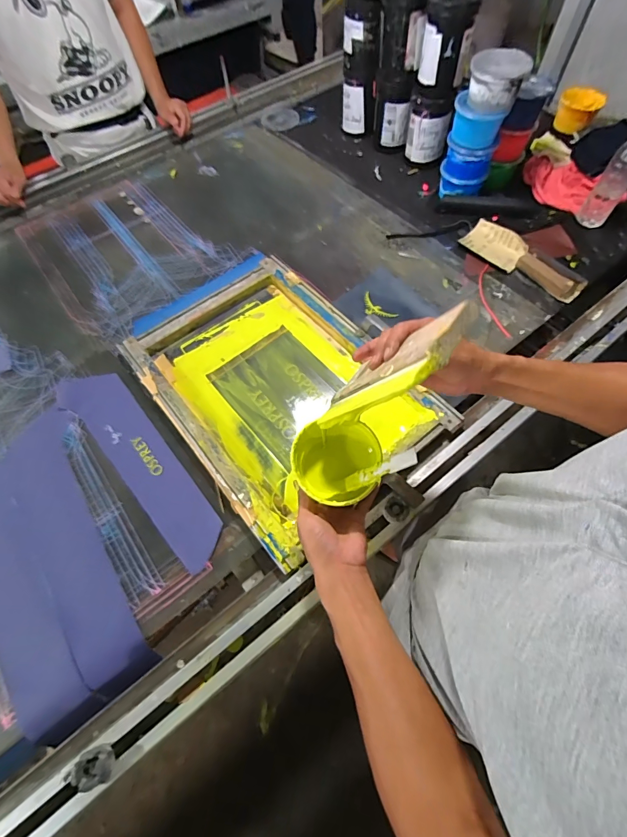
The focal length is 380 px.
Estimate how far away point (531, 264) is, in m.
0.822
